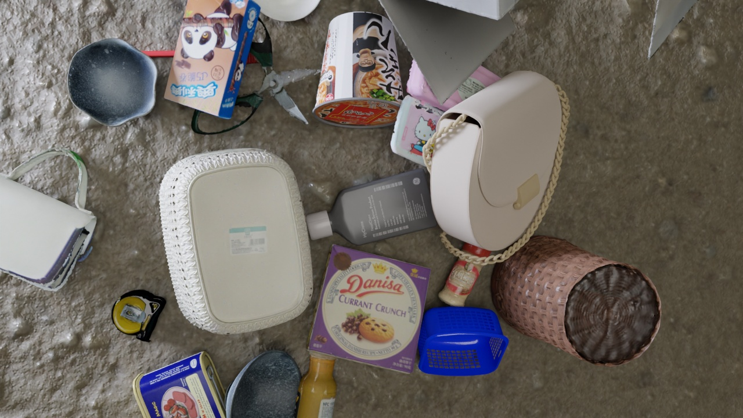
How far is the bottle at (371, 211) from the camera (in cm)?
74.2
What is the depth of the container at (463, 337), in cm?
74.3
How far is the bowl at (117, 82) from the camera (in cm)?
69.1
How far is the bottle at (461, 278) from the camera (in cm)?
76.4
